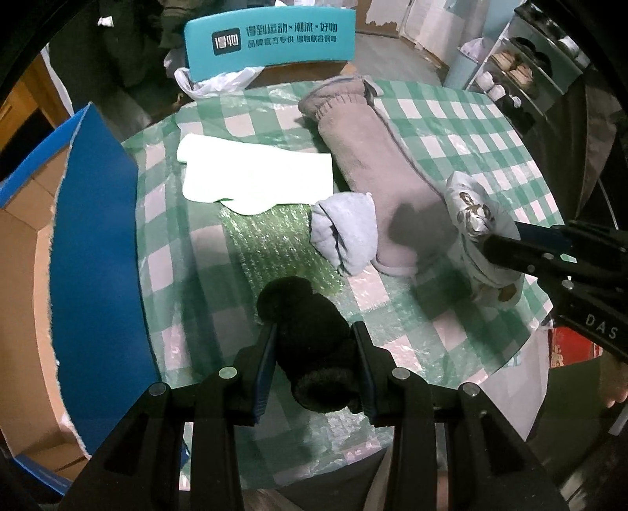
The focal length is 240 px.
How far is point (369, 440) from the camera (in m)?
0.150
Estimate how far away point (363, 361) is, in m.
0.085
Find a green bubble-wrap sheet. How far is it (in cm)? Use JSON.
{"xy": [275, 244], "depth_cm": 18.5}
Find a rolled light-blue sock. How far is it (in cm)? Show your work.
Location: (347, 232)
Endpoints: (310, 234), (377, 234)
Size in the image = 377 - 310 = 67 px
Physical size ≈ 5.2 cm
Distance = focal length * physical size / size in the image = 240 * 5.2 / 67 = 18.6 cm
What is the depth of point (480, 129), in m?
0.290
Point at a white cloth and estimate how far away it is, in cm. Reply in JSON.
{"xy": [255, 177], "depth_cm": 19.4}
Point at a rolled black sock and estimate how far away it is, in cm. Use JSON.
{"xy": [310, 334], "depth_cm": 10.0}
